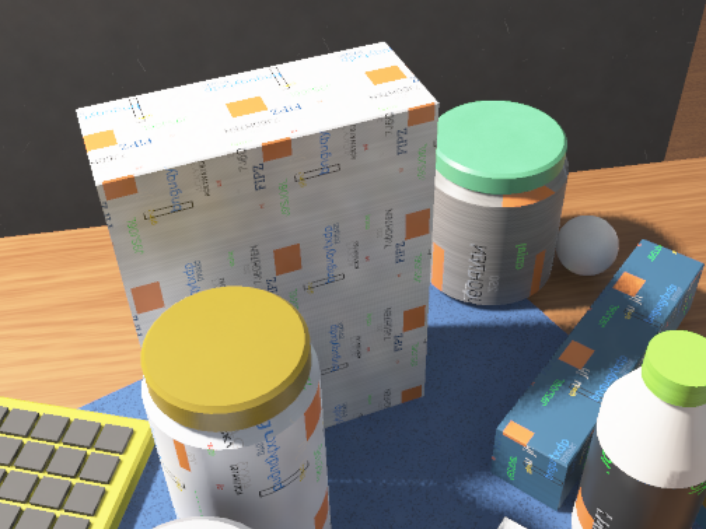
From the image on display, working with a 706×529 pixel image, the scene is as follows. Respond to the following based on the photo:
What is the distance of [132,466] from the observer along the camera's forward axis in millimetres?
460

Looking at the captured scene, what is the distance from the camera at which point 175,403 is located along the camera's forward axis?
31.8 centimetres

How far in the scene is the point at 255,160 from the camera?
355 mm

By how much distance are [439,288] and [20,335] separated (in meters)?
0.273

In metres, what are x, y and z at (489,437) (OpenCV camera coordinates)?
(0.076, 0.096, 0.486)

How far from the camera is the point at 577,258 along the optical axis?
1.838 ft

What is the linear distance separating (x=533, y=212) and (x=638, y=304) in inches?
3.14

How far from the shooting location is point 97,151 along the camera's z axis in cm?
35.0

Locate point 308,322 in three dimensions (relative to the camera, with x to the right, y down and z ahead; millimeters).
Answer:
(-22, 29, 430)

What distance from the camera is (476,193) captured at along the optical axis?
501 mm

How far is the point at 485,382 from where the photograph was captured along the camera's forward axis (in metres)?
0.514

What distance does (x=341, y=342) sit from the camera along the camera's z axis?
1.472 feet

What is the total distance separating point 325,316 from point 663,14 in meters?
0.620

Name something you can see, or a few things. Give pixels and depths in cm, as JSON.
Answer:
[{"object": "box", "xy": [586, 370], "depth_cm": 46.8}, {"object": "ball", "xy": [587, 245], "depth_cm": 55.6}]
